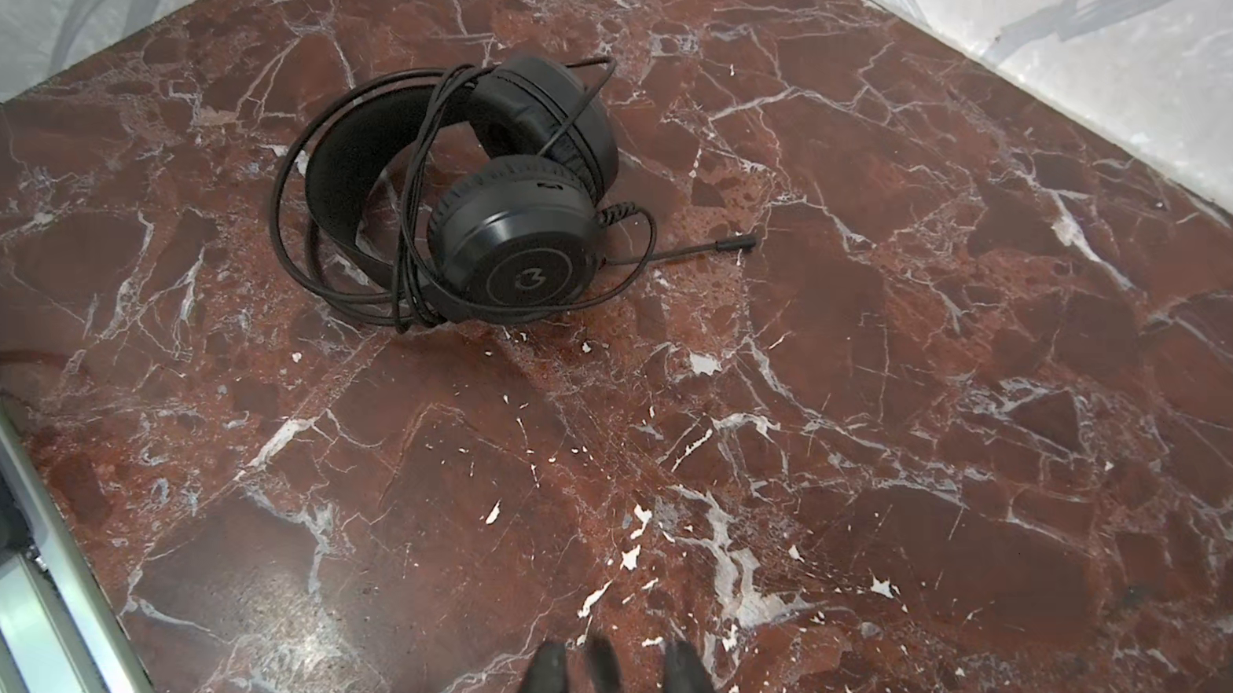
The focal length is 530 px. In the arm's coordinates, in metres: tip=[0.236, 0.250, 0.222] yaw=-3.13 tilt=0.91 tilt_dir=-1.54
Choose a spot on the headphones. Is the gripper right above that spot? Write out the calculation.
Headphones: at (515, 232)
Where the gripper would land: (610, 643)
Offset right in the picture ≈ -0.048 m
Offset up in the picture ≈ 0.181 m
Picture right, in the arm's axes = (cos(yaw), sin(yaw)) = (cos(-3.13), sin(-3.13)) = (-1.000, -0.012)
Picture up, in the arm's axes = (-sin(yaw), cos(yaw)) = (0.012, -1.000)
Move = offset right · picture right + offset up · picture up = -0.048 · (-1.000, -0.012) + 0.181 · (0.012, -1.000) = (0.050, -0.180) m
New position = tip + move = (0.236, 0.250) + (0.050, -0.180) = (0.286, 0.070) m
Distance to move = √(0.050² + (-0.180)²) = 0.187 m
Lined up (within 0.02 m)? 0.187 ≥ 0.02, so no
